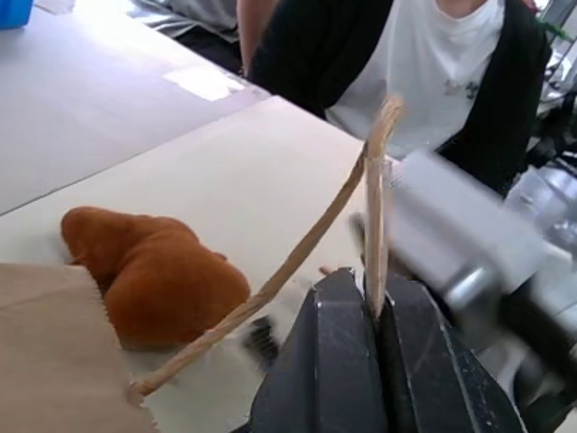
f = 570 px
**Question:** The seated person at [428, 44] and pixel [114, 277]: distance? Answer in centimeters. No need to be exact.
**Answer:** Around 77 cm

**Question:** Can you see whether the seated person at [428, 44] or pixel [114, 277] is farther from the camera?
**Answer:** The seated person at [428, 44]

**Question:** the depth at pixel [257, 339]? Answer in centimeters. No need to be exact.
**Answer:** Around 31 cm

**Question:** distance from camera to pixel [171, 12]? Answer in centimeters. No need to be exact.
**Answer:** Around 137 cm

